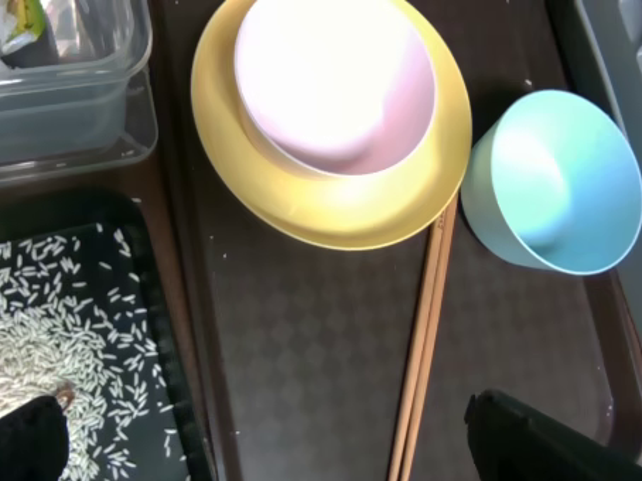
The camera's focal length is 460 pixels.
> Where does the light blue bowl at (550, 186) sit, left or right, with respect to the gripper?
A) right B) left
A
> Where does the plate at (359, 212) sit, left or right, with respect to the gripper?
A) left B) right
B
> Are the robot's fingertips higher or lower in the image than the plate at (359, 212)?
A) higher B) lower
B
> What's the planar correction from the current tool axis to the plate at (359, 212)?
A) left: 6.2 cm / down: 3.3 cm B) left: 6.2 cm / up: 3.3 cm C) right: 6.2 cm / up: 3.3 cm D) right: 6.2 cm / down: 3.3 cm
D
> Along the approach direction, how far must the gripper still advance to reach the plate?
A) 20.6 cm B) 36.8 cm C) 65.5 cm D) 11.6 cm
A
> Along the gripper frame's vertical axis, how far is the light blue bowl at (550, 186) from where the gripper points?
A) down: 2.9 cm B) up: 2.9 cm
A
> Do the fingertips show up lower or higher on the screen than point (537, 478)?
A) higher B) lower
A
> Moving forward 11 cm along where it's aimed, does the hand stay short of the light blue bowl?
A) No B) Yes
B
